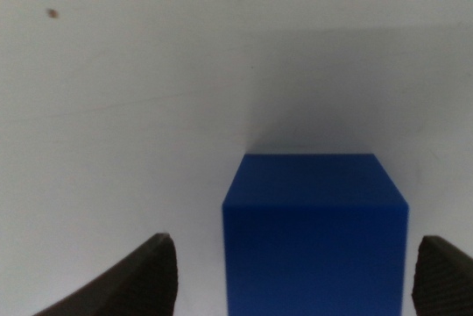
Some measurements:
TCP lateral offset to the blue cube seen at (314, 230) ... 0.5 cm to the right.
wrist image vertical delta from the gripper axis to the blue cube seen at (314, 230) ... 1.0 cm up.
